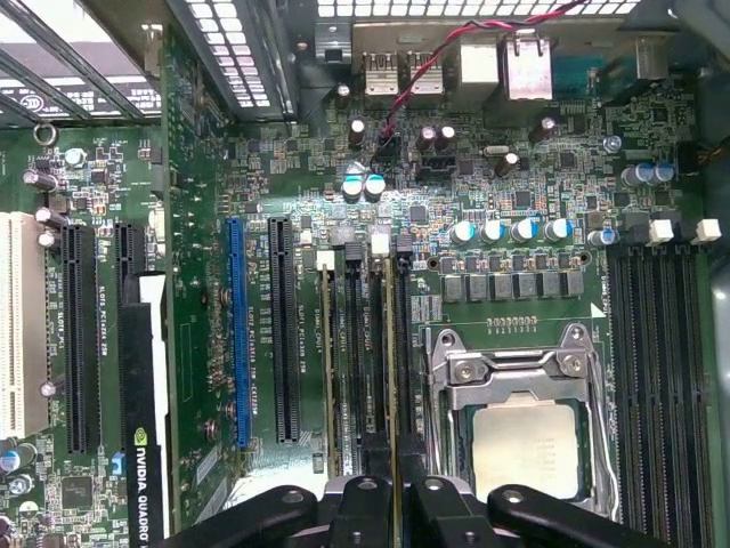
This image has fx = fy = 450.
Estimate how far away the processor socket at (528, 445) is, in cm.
18.7
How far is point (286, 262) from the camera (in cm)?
18.4
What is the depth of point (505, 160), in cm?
18.5
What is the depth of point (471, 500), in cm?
11.1
